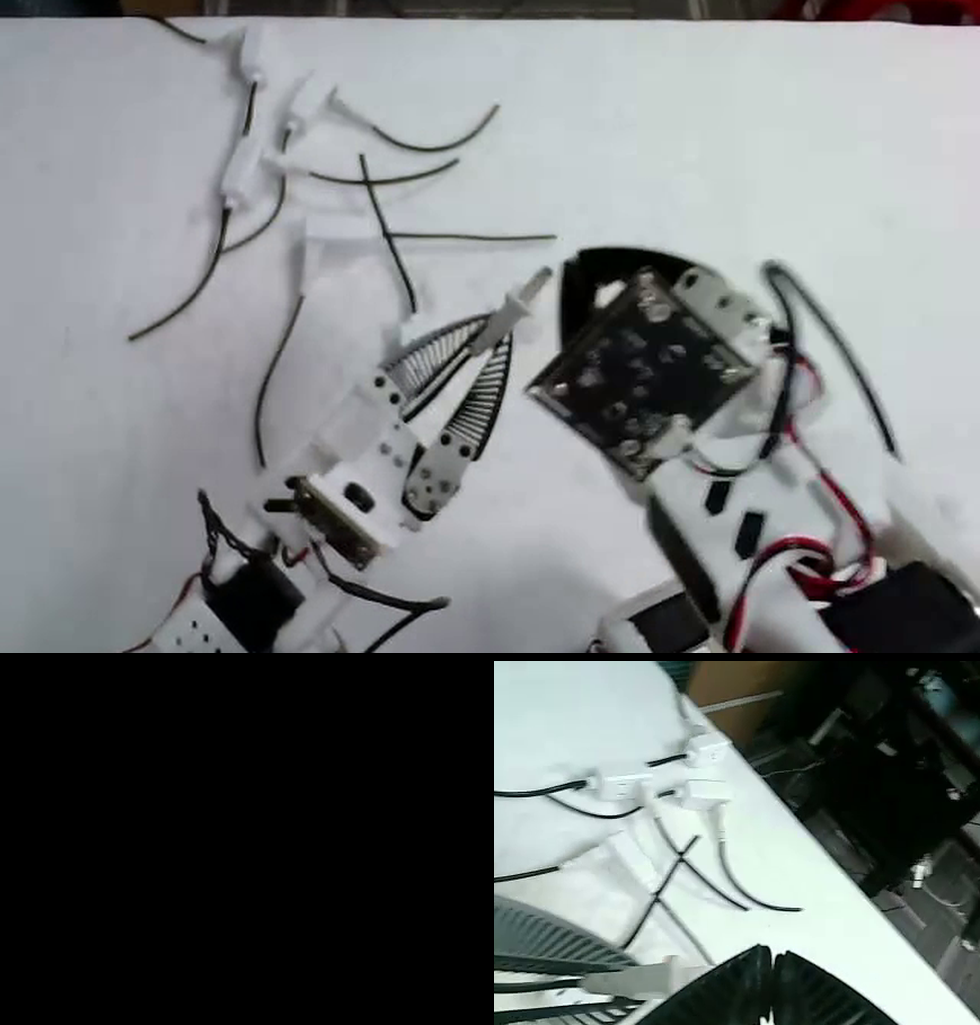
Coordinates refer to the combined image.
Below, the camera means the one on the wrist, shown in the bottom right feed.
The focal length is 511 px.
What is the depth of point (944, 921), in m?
2.040
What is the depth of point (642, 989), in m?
0.194
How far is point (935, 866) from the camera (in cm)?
220.9
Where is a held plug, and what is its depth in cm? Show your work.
Location: (649, 980)
Edge pixels: (641, 965), (649, 1000)
Size in pixels = sqrt((649 - 641)^2 + (1000 - 965)^2) = 36 px
Real size ≈ 1.4 cm
Distance from the camera = focal length * real size / size in pixels = 511 * 1.4 / 36 = 19.9 cm
